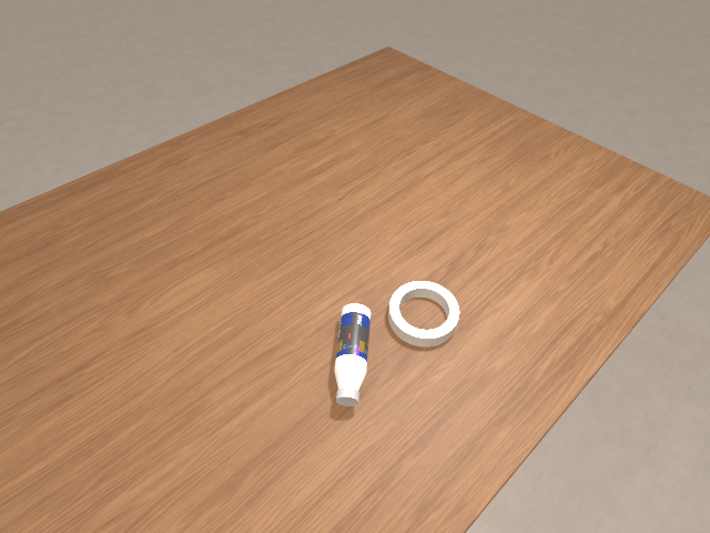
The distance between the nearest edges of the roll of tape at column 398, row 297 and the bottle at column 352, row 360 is 0.028 meters.
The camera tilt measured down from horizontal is 50 deg.
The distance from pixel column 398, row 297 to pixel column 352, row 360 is 0.141 meters.
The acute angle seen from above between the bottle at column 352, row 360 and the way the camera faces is 5 deg.
